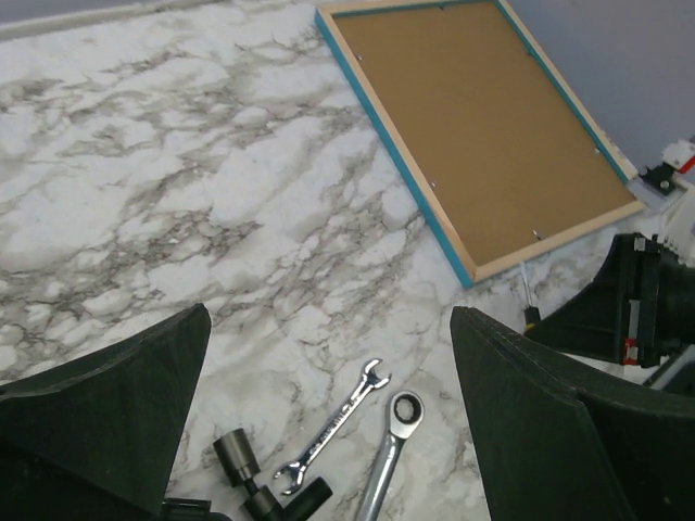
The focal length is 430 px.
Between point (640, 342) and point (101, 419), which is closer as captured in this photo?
point (101, 419)

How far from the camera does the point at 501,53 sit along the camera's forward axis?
657 mm

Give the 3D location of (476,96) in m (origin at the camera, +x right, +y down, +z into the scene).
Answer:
(0.180, -0.243, 0.605)

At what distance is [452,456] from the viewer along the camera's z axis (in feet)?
1.359

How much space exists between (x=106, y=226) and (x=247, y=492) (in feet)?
0.934

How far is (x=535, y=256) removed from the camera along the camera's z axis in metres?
0.512

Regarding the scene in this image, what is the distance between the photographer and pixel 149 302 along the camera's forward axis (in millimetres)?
401

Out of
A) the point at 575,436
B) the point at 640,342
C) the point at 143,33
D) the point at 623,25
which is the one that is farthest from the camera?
the point at 623,25

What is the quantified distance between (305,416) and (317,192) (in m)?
0.245

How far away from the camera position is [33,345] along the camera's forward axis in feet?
1.193

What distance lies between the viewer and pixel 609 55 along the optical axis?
632 millimetres

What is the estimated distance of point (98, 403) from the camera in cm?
8.2

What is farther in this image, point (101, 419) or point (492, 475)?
point (492, 475)

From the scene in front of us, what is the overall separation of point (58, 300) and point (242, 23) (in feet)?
1.375

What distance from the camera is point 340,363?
1.388 ft

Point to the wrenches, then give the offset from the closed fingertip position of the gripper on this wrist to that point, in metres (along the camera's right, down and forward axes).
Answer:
(333,426), offset (-0.009, 0.131, 0.248)

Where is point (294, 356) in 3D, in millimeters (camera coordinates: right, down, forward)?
(-54, 89, 415)

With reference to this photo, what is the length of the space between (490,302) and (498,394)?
1.337ft
